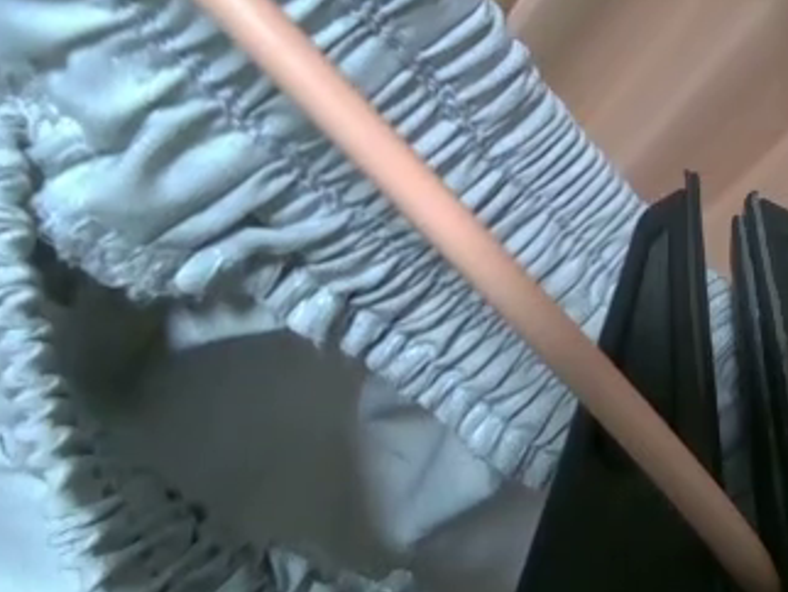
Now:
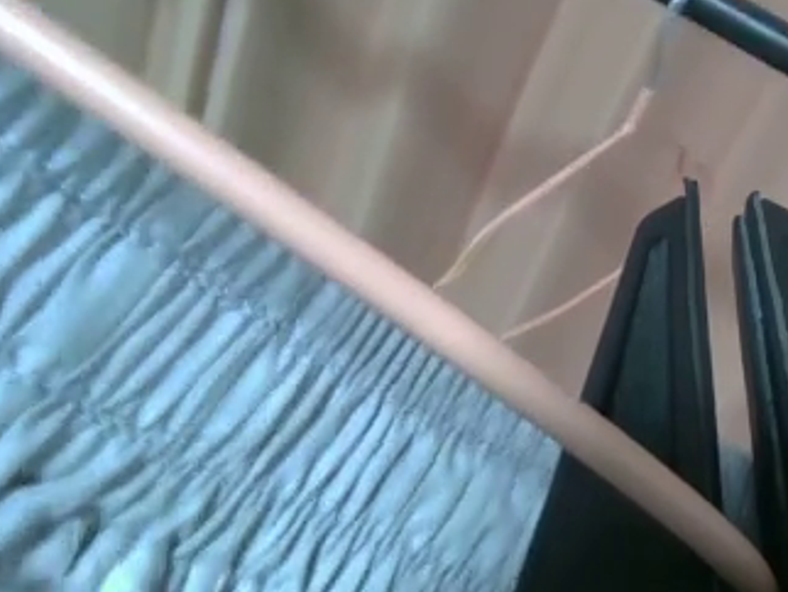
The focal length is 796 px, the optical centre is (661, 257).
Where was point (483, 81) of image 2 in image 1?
out of view
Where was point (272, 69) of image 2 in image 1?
out of view
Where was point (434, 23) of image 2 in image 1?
out of view
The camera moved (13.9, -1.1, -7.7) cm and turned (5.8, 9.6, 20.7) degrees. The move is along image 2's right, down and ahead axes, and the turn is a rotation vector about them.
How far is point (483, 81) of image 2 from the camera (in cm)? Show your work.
In image 1: out of view, so can't triangulate
Estimated depth ≈ 69.1 cm
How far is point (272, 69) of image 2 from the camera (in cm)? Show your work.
In image 1: out of view, so can't triangulate
Estimated depth ≈ 71.0 cm
